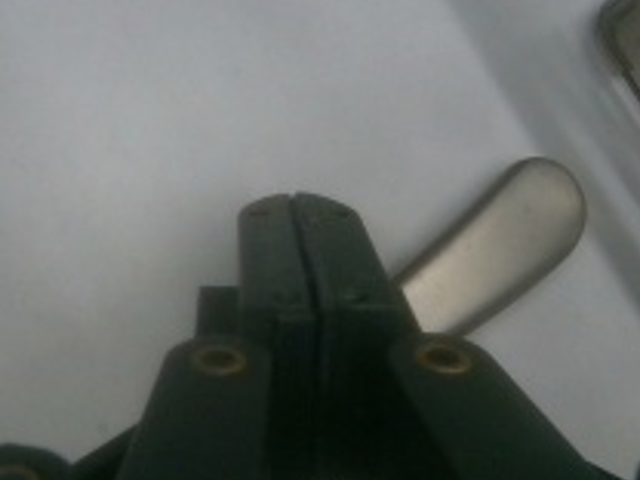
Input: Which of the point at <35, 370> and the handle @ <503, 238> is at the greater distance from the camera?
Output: the handle @ <503, 238>
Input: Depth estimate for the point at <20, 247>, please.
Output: 0.105 m
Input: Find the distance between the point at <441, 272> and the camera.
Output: 0.120 m
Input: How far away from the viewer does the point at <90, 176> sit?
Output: 0.110 m
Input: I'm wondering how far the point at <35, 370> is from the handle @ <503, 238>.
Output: 0.082 m
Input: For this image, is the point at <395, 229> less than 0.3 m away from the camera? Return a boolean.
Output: true
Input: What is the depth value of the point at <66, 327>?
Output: 0.104 m
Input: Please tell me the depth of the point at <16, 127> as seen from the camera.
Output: 0.108 m
